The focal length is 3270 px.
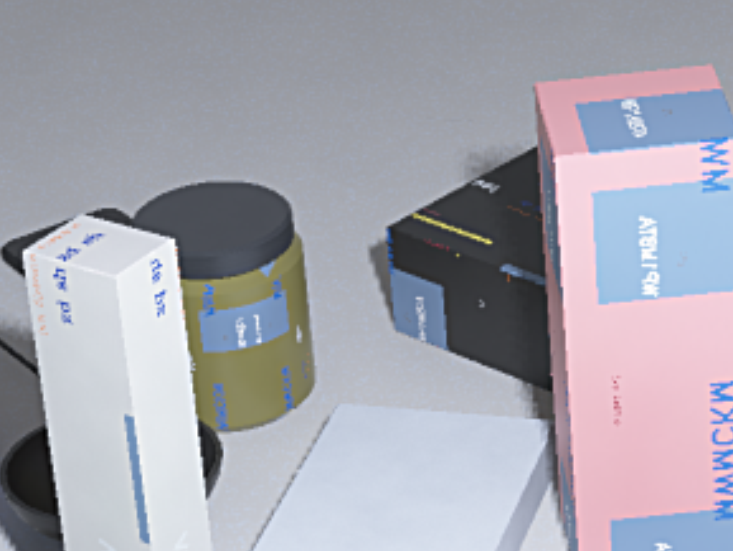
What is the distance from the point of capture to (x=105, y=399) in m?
1.302

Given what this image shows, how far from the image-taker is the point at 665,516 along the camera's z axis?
1.366m

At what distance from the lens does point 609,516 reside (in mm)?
1364

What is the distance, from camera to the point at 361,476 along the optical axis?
4.728ft

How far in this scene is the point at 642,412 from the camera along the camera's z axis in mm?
1342

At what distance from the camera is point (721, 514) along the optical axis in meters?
1.367

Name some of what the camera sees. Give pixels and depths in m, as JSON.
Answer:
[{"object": "box", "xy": [123, 440], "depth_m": 1.306}, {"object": "jar", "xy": [239, 300], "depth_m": 1.495}]

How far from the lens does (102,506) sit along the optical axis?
1331 millimetres

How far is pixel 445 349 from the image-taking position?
5.196 feet
